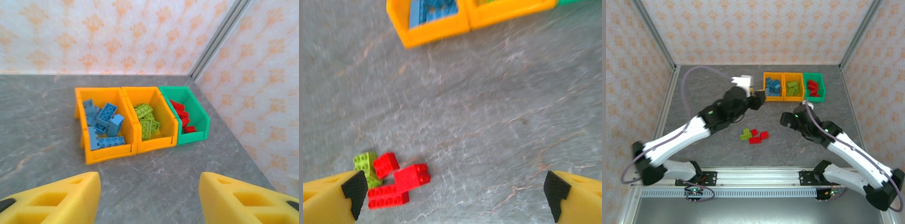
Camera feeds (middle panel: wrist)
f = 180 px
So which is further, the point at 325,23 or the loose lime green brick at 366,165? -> point at 325,23
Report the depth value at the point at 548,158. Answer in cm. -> 23.6
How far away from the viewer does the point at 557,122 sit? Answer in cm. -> 24.1
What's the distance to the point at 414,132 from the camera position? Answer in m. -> 0.311
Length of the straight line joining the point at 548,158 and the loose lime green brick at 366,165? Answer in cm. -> 28.0
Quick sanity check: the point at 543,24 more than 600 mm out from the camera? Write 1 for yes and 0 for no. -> 0
